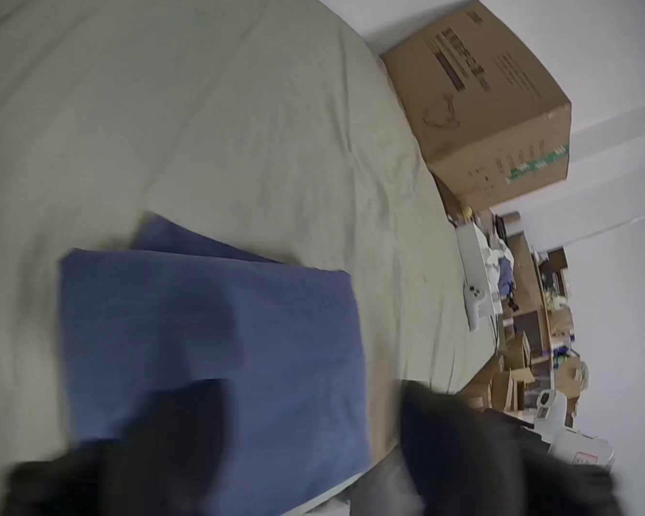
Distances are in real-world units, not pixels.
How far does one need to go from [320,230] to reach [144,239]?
18.3 centimetres

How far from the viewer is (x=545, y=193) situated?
2.141m

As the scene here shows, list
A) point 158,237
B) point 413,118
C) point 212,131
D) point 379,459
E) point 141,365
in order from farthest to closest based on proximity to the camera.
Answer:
point 413,118 → point 379,459 → point 212,131 → point 158,237 → point 141,365

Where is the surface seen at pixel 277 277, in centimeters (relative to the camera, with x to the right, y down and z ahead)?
(-3.3, 1.4, 19.7)

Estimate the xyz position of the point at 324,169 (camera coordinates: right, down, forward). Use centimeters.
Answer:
(0.3, -11.3, 33.9)

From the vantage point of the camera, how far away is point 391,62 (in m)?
0.892

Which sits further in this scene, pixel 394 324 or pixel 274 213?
pixel 394 324

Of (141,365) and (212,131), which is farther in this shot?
(212,131)

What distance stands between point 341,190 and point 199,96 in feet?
0.678

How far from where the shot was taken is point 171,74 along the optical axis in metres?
0.203

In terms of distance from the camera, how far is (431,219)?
2.025ft

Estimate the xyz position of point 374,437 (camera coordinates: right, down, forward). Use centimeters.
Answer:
(6.2, 20.9, 27.2)

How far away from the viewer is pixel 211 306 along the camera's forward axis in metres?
0.136

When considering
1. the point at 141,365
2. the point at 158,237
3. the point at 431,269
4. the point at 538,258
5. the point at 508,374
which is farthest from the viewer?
the point at 538,258

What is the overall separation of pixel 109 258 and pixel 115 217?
5.2 centimetres

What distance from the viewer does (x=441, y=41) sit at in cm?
73.9

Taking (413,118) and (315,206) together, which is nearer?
(315,206)

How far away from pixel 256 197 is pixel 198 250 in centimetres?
8.3

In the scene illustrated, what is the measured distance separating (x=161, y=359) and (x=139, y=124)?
0.604 feet

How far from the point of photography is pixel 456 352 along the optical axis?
0.529 metres

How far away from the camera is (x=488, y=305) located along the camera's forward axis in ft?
2.233

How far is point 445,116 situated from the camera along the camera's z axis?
28.64 inches

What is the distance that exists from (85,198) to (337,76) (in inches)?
20.10
